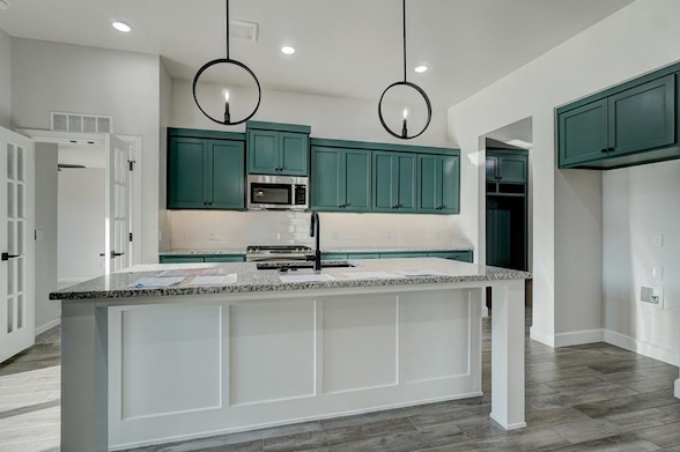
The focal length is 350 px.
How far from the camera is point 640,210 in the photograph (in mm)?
3449

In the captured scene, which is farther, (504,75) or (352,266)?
(504,75)

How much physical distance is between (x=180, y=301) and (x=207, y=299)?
12cm

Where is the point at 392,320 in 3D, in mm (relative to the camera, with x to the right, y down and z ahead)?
(352, 640, 2345)

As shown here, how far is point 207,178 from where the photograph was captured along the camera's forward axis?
166 inches

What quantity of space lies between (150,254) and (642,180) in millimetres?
5046

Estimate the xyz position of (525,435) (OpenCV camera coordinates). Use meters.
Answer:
(1.09, 1.24, 2.06)

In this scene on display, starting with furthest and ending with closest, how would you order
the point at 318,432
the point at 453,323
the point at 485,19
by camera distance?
1. the point at 485,19
2. the point at 453,323
3. the point at 318,432

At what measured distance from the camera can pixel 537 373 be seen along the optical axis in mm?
2945

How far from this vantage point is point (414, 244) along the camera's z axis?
5.40m

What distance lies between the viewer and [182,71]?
414 centimetres

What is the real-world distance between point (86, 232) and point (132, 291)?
22.6 ft

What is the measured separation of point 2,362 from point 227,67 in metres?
3.66

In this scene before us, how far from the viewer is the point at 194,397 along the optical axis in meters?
1.99

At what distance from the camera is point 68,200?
6964 millimetres

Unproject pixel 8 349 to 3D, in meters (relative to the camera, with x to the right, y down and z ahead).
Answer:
(-3.05, 1.14, 3.12)

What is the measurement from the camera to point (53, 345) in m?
3.50

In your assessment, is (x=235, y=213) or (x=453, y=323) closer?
(x=453, y=323)

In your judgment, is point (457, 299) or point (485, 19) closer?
point (457, 299)

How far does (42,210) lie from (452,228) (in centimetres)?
537

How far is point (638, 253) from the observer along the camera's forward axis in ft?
11.3

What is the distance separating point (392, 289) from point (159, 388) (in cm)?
143

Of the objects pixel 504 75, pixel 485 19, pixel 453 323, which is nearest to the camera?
pixel 453 323
